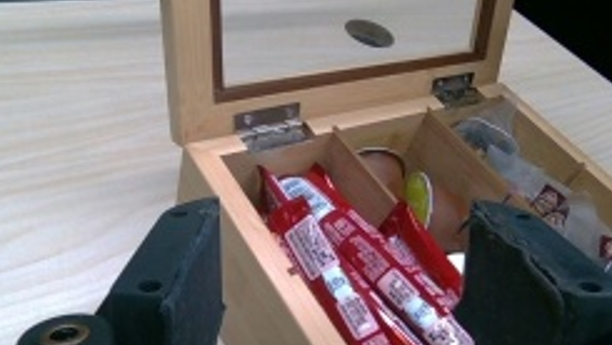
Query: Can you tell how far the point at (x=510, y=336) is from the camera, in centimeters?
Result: 8.7
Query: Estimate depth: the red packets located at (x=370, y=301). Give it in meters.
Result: 0.212
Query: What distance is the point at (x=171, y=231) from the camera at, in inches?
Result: 3.5
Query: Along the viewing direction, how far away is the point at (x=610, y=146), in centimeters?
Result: 50.1
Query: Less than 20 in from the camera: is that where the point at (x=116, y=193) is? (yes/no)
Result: Yes.
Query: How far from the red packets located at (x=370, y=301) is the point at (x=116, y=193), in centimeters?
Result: 17.2
